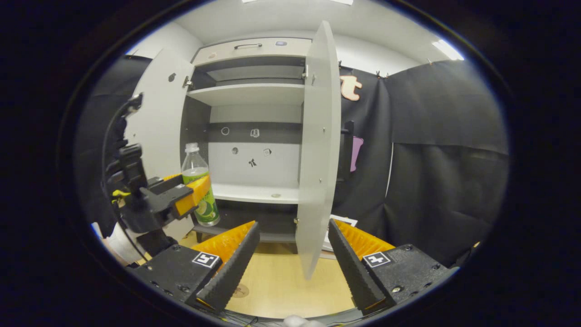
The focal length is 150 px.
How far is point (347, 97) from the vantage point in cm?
95.0

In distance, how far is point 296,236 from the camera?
0.518m

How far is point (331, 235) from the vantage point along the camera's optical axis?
132 mm

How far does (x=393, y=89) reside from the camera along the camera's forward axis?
0.820 metres

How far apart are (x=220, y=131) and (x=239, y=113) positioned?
0.484 feet

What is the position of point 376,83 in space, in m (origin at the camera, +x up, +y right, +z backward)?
(0.827, 0.744, -0.907)

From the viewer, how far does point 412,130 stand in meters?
0.722

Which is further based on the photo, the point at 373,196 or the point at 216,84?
the point at 373,196

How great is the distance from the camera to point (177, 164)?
1.416 ft

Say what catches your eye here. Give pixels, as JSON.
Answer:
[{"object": "small round disc", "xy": [241, 290]}, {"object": "paper sheet", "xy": [342, 221]}]

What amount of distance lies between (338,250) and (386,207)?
1214mm

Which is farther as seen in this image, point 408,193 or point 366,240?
point 408,193

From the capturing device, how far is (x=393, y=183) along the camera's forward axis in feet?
3.103

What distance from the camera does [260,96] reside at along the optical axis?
54.0 centimetres

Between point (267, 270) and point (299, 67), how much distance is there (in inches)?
39.75

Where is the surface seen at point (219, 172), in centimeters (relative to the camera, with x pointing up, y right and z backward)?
(-3.3, -37.7, -71.1)

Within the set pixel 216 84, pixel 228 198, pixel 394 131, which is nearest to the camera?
pixel 228 198

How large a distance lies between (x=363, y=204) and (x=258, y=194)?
3.074 feet
